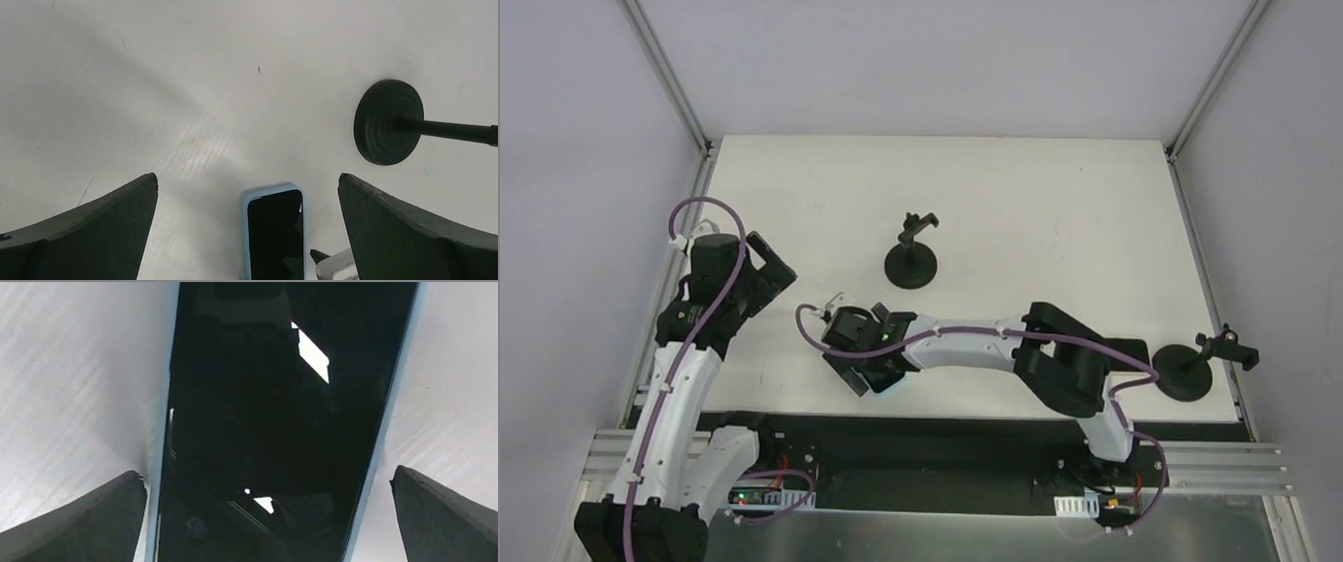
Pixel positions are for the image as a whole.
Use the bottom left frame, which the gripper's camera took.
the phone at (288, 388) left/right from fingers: Right 7mm
